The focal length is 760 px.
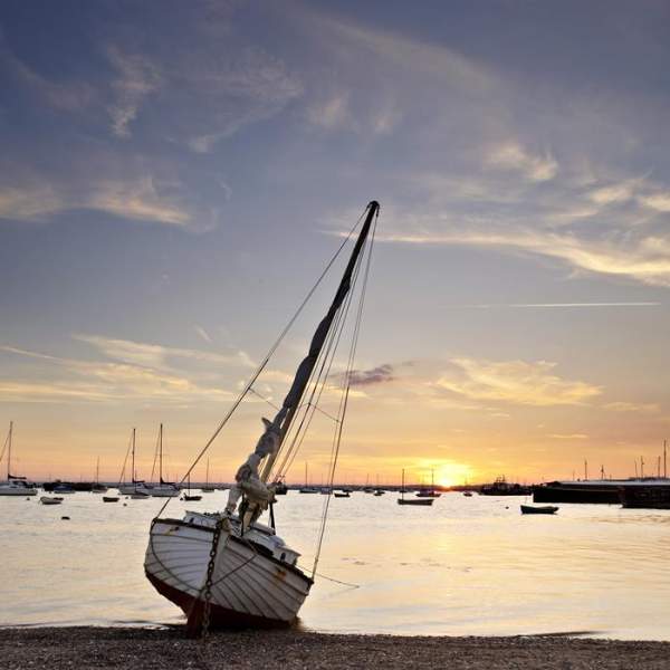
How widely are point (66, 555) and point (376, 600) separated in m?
31.2

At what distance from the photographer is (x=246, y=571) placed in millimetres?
23141

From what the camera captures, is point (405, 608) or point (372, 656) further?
point (405, 608)

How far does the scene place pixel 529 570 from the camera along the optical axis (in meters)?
53.9

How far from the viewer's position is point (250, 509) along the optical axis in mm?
24594

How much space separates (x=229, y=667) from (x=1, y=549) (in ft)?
168

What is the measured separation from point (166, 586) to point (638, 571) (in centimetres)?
3920

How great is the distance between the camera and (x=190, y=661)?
18875 millimetres

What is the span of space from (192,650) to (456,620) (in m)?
15.1

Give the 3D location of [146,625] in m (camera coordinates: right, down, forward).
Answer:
(-7.03, 10.87, 28.22)

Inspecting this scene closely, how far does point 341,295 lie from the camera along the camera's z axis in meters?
27.7

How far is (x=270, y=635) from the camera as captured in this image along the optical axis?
23.7 metres

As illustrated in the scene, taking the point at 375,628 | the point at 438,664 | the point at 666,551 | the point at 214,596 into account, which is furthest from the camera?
the point at 666,551

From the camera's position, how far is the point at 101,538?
3056 inches

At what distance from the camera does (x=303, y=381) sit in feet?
86.7

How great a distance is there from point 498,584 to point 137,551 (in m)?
32.7

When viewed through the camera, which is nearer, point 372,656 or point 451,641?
point 372,656

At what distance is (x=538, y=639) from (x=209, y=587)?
454 inches

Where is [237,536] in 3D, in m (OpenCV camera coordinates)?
(-2.97, 6.12, 22.94)

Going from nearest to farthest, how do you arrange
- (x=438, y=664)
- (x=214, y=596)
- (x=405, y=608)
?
1. (x=438, y=664)
2. (x=214, y=596)
3. (x=405, y=608)

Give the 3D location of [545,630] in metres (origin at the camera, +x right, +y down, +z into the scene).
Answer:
(8.12, 11.39, 29.12)

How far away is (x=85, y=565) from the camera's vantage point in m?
51.8

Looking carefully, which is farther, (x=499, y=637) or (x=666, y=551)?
(x=666, y=551)
